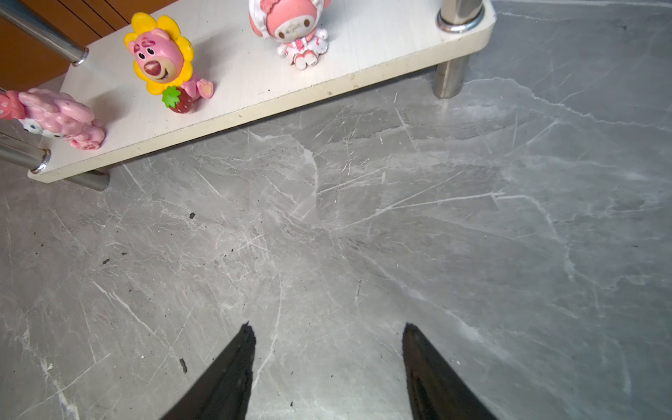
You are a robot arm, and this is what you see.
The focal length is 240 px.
In the comparison between the pink-white figurine at (58, 116) and the white-pink figurine at (291, 29), the closer to the camera is the white-pink figurine.
From the viewpoint of this photo, the sunflower-faced figurine at (160, 54) is 0.186 m away.
Relative to the camera, point (162, 32) sits at a depth of 0.185 m.
The bare grey marbled bench at (363, 218) lies at roughly 0.212 m from the camera.
The image puts point (257, 295) at a depth of 0.220 m.
Measured in 3D, the distance from the sunflower-faced figurine at (160, 54) to point (539, 274) is 0.321 m.
